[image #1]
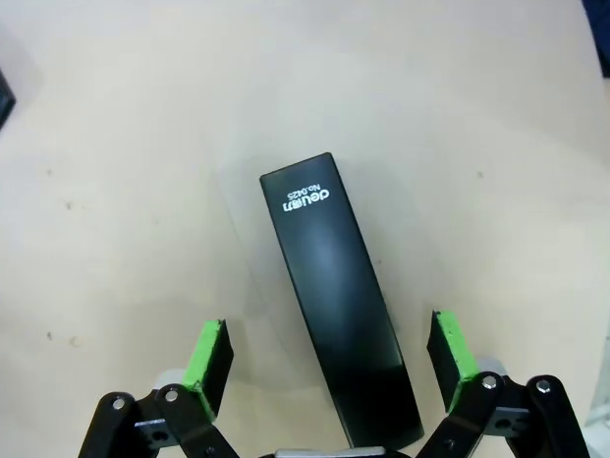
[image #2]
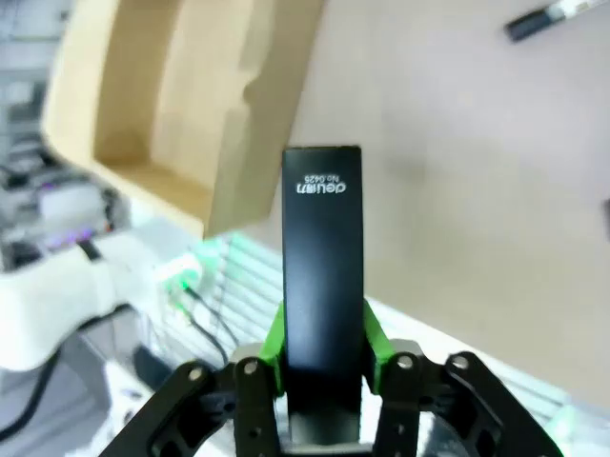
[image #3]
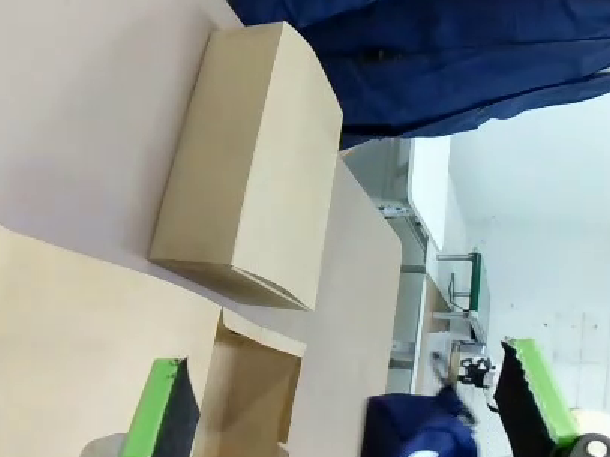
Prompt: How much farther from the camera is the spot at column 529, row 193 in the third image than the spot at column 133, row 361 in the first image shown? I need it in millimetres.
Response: 2965 mm

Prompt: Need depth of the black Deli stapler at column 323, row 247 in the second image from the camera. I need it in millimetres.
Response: Approximately 114 mm

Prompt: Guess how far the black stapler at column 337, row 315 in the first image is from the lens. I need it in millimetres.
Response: Approximately 116 mm

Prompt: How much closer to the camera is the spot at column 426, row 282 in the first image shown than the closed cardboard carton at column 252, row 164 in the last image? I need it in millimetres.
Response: 284 mm

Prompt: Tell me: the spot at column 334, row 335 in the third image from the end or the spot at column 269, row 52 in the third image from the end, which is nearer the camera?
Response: The spot at column 334, row 335 in the third image from the end

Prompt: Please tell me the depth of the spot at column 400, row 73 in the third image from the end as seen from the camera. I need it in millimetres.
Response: Approximately 149 mm

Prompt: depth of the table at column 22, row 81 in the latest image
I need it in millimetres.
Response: Approximately 324 mm

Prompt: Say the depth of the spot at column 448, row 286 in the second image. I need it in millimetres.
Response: Approximately 260 mm

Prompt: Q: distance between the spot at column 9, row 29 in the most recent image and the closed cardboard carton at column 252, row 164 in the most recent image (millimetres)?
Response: Approximately 217 mm

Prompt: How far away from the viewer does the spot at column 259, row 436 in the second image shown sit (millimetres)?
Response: Approximately 75 mm

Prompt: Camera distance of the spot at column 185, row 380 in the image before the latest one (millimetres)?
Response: Approximately 95 mm

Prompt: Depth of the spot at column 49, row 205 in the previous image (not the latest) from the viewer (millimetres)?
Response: Approximately 1638 mm

